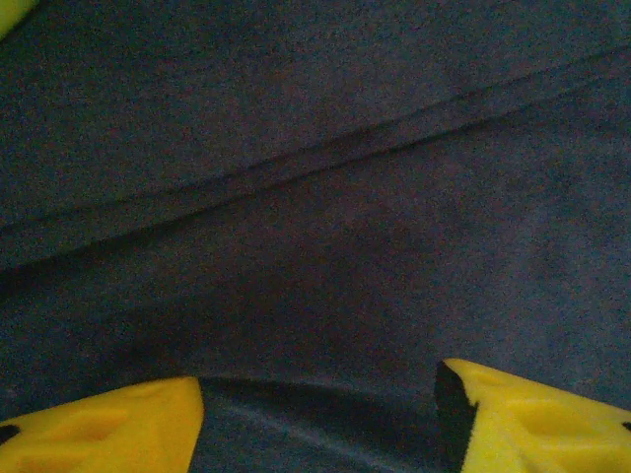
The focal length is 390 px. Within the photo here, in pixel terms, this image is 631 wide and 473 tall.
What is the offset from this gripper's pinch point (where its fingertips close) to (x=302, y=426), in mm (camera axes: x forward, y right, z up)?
(9, -3, -16)

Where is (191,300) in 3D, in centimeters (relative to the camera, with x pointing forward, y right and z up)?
(9.0, -2.8, -1.5)

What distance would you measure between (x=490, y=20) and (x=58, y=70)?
0.322ft

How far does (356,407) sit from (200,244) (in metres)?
0.06

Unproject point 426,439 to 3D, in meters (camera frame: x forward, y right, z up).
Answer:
(0.112, 0.034, -0.059)

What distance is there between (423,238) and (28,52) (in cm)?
9.6

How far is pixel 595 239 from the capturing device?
0.11 m

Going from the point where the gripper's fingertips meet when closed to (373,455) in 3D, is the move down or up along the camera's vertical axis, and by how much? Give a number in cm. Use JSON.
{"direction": "down", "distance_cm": 2.7}

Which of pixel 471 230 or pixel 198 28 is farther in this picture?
pixel 471 230

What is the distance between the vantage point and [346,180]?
93 mm

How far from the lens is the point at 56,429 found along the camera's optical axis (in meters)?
0.07

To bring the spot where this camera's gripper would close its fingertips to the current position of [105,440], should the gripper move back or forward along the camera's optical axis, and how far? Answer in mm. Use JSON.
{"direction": "back", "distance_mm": 33}

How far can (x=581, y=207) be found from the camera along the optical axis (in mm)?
107

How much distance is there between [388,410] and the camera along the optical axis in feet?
0.35

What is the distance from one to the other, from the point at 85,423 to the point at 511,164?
113 millimetres

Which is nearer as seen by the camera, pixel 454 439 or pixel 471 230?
pixel 454 439

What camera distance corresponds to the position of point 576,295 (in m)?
0.11

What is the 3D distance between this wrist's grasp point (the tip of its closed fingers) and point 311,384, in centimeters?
0.8

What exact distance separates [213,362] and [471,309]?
0.07 metres

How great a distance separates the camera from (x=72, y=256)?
0.08 metres

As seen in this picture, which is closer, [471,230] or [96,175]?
[96,175]

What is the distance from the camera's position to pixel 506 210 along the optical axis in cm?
10.4

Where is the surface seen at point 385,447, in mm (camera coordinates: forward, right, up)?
(110, 21, -60)

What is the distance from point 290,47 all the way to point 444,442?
96 millimetres

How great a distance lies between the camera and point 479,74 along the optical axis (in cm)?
9.4
